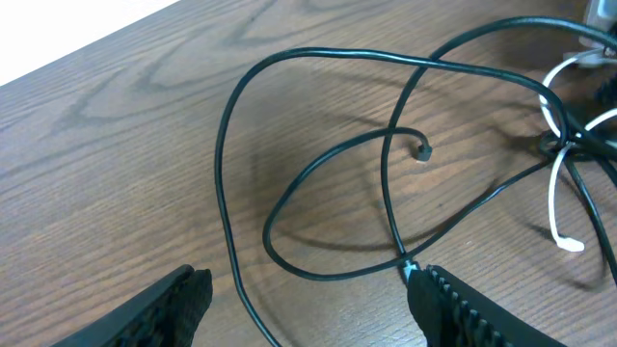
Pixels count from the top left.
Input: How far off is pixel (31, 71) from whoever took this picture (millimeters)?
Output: 373 millimeters
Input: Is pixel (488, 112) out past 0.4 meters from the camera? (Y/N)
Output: N
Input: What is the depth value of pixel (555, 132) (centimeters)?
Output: 26.6 centimeters
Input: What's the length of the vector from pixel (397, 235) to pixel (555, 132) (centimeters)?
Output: 16.5 centimeters
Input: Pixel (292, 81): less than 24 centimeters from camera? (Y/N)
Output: N
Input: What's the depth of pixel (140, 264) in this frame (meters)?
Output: 0.273 meters
